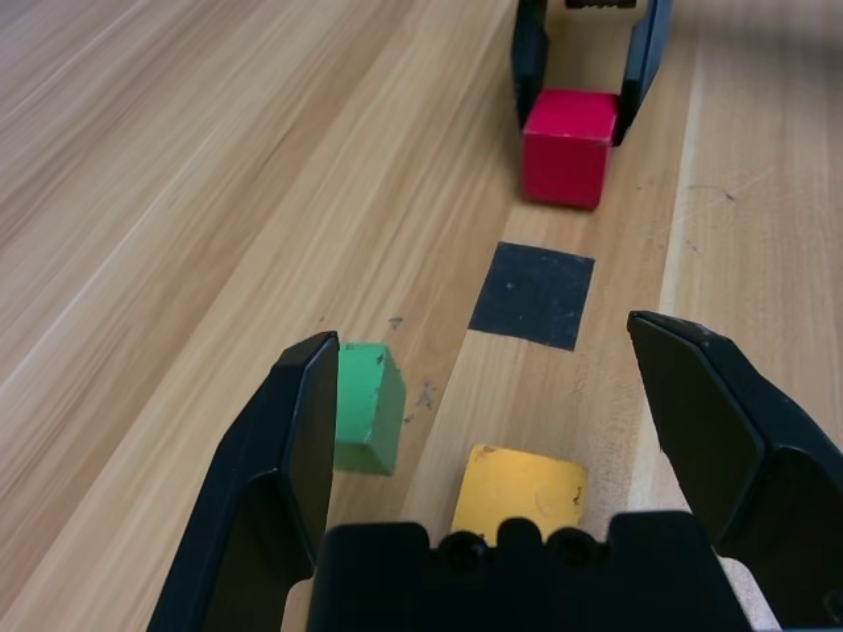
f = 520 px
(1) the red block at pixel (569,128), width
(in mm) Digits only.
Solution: 40
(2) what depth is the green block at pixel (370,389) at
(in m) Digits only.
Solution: 0.192
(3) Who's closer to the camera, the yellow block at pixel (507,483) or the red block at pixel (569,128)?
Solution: yellow block
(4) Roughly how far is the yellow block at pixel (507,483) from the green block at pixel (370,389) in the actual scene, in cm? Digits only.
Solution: 5.9
